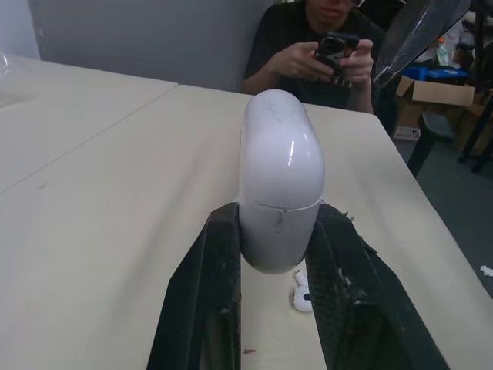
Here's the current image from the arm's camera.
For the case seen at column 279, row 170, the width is 2.0 centimeters.
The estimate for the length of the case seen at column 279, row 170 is 5.5 centimeters.
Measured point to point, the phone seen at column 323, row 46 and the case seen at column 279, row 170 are 58.9 centimeters apart.
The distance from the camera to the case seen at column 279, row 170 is 6.9 centimeters.
